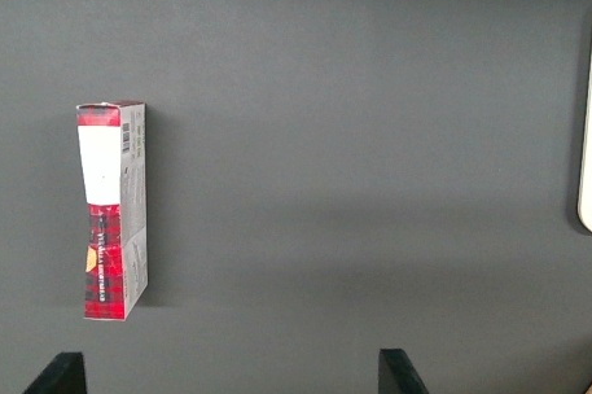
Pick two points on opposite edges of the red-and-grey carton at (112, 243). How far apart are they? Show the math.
True size ~ 20.1 cm
Endpoints: (111, 103), (114, 320)
Apparent size = sqrt((114 - 111)**2 + (320 - 103)**2) = 217 px
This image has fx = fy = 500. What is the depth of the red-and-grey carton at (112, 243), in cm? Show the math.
Distance = focal length * true size / apparent size = 500 * 20.1 / 217 = 46.3 cm
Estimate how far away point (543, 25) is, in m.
0.516
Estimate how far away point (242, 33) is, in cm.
51.4
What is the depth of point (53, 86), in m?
0.518
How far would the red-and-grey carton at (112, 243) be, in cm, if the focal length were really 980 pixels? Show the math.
Distance = focal length * true size / apparent size = 980 * 20.1 / 217 = 90.8 cm
